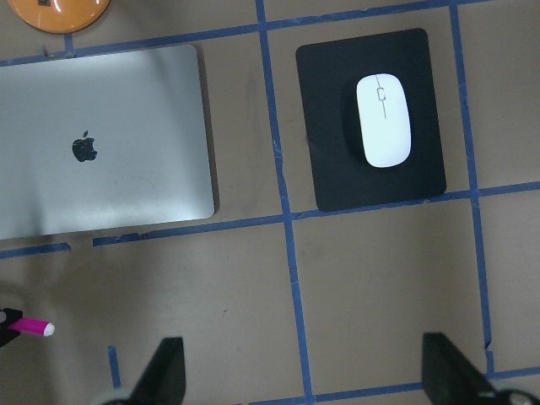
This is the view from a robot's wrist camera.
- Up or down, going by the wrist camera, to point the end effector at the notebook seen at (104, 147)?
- The answer is up.
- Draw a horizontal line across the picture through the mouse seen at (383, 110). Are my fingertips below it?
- Yes.
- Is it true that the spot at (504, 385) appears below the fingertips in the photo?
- Yes.
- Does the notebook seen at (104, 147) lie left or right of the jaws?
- Left, I think.
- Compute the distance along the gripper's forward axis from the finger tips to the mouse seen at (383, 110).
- 32.5 centimeters.
